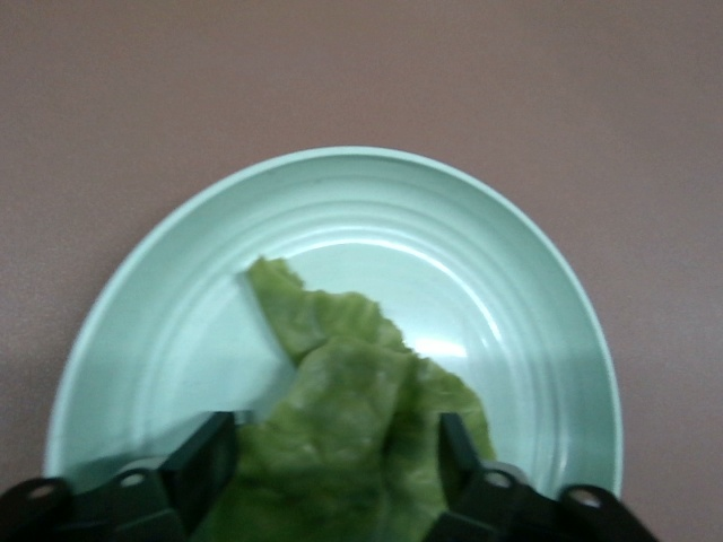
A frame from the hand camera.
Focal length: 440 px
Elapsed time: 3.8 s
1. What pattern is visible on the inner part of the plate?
The plate has concentric circular ridges.
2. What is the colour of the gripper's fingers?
Black
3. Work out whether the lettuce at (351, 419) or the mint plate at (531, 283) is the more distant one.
The mint plate
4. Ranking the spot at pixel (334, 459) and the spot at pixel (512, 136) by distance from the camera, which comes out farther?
The spot at pixel (512, 136)
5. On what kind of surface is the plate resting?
A plain brownish surface
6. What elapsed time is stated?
The stated elapsed time is 3.8 s.
